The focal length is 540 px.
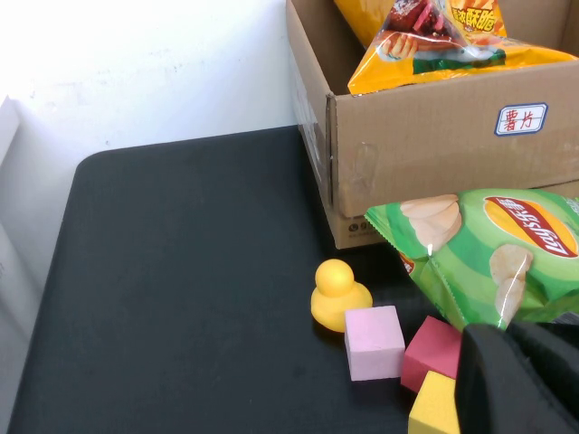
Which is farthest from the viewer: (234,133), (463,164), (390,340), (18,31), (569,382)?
(234,133)

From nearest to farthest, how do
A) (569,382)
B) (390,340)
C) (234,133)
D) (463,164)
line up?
(569,382)
(390,340)
(463,164)
(234,133)

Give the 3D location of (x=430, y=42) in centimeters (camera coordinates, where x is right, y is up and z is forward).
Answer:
(10.1, 12.8, 38.4)

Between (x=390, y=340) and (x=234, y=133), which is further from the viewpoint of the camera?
(x=234, y=133)

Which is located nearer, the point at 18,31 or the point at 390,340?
the point at 390,340

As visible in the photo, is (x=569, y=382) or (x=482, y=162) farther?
(x=482, y=162)

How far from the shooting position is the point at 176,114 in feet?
2.049

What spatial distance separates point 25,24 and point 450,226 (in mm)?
451

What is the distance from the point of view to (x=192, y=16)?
56.0 centimetres

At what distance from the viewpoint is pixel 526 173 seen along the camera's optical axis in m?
0.450

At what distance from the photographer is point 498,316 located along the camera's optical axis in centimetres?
32.3

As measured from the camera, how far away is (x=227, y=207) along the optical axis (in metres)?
0.542

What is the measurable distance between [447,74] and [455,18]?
60 mm

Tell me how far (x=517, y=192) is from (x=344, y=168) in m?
0.128

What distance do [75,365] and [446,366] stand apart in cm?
26.6

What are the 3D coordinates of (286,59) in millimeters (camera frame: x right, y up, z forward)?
(1, 182, 602)

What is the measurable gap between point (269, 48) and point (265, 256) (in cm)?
24.5

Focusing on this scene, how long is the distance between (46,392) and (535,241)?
349 mm

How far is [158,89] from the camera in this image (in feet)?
1.978

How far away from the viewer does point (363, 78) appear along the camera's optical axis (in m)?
0.386

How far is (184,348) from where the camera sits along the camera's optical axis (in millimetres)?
413

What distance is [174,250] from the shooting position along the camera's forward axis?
0.500m

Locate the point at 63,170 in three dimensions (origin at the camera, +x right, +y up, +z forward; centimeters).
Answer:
(-26.1, 6.3, 64.8)
